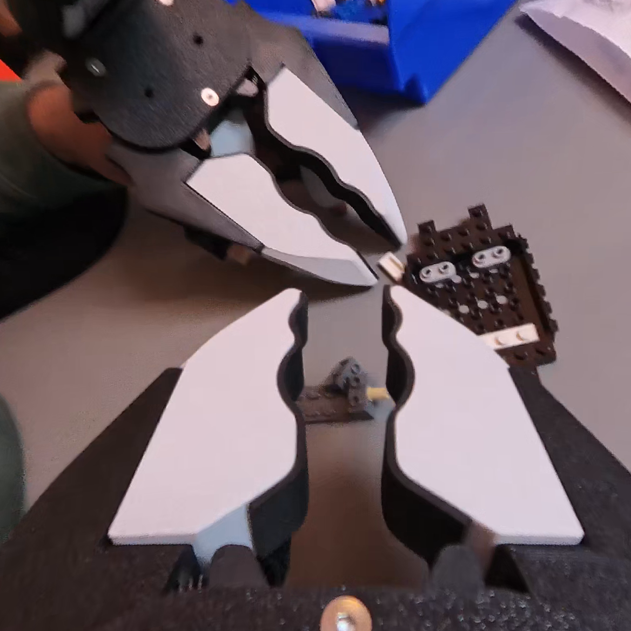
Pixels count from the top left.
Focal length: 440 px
| Distance (point (94,184), point (182,377)) (millimetres) | 244 |
| depth at point (182,377) (millimetres) | 94 |
| point (557,201) observed depth (millimetres) | 189 |
